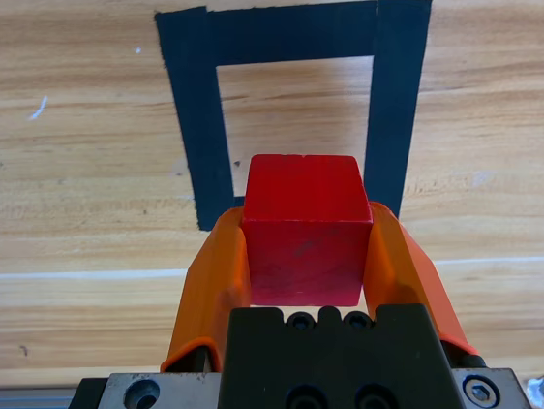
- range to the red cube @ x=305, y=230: 116 mm.
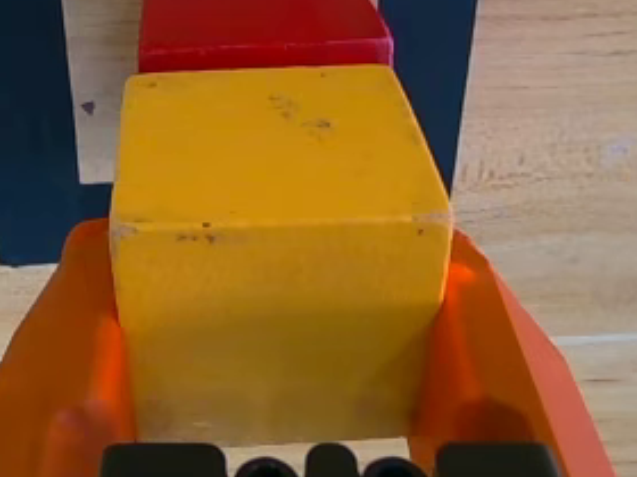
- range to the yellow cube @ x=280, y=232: 110 mm.
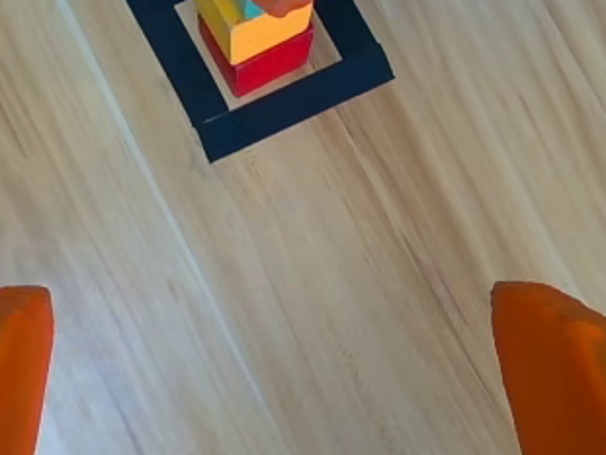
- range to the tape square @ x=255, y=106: 380 mm.
